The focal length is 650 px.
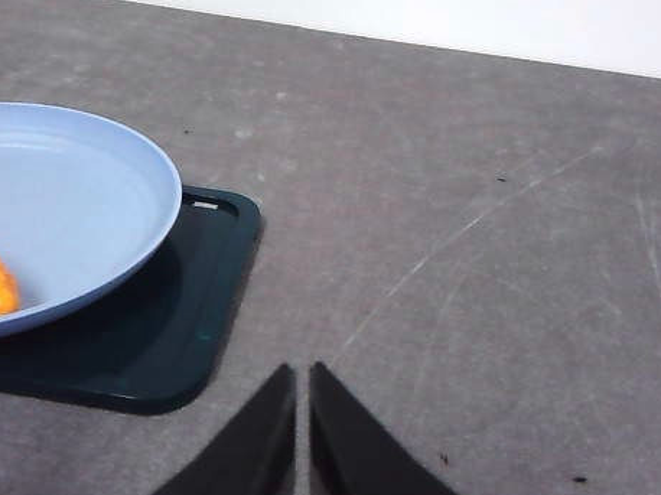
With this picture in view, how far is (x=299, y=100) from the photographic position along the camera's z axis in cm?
54.1

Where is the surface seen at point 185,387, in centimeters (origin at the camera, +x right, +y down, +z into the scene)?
(-5.9, 5.7, 26.4)

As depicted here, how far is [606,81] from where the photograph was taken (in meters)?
0.685

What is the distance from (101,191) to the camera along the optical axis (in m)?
0.361

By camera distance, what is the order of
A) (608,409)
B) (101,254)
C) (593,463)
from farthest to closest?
(101,254)
(608,409)
(593,463)

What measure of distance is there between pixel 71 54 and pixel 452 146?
0.338 metres

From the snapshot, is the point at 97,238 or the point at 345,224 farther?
the point at 345,224

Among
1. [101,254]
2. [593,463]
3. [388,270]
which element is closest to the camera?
[593,463]

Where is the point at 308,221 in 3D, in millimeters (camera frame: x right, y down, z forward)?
(-13, -16, 390)

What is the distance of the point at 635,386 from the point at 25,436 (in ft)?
0.870

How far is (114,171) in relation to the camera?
0.370 metres

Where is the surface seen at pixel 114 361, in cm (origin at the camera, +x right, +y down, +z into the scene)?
(-9.1, 4.8, 27.3)

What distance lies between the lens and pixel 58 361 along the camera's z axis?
0.268m

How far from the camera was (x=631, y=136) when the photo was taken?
569mm

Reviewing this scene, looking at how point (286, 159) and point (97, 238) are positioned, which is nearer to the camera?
point (97, 238)

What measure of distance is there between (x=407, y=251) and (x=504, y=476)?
148 millimetres

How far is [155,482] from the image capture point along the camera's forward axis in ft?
0.769

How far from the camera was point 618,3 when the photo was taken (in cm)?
67.0

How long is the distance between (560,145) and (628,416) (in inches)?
11.46

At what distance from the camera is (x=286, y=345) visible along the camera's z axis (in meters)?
0.301

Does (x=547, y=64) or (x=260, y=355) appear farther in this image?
(x=547, y=64)

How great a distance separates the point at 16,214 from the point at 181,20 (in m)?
0.399

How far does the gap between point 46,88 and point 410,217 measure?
0.993ft
